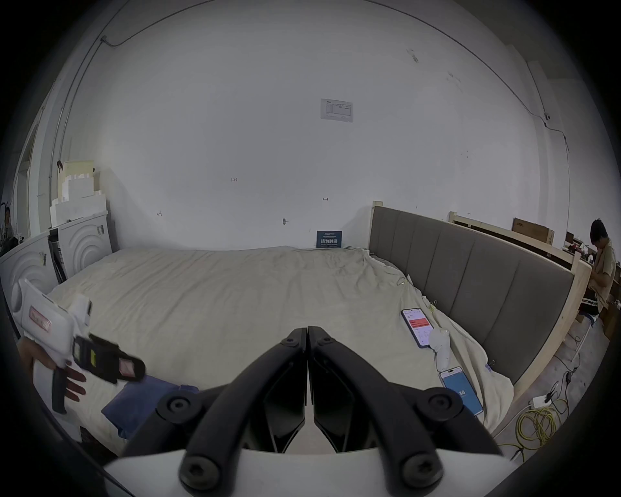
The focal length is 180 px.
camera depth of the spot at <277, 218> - 1195 mm.
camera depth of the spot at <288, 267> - 889 mm.
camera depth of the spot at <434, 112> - 1034 mm.
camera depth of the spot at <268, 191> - 1137 mm.
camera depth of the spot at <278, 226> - 1212 mm.
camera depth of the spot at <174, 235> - 1137 mm.
